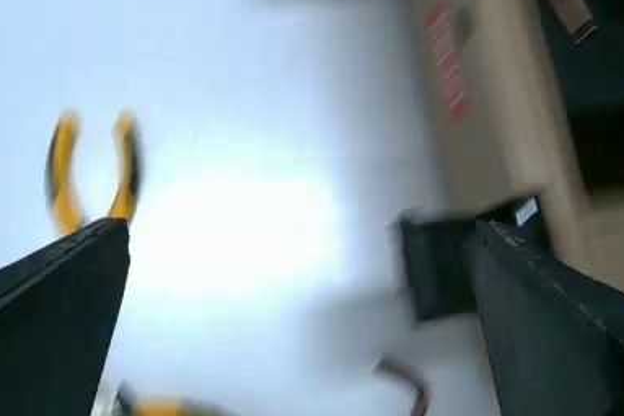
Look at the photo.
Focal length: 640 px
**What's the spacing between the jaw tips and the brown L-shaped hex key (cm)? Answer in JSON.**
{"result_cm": 29.7}

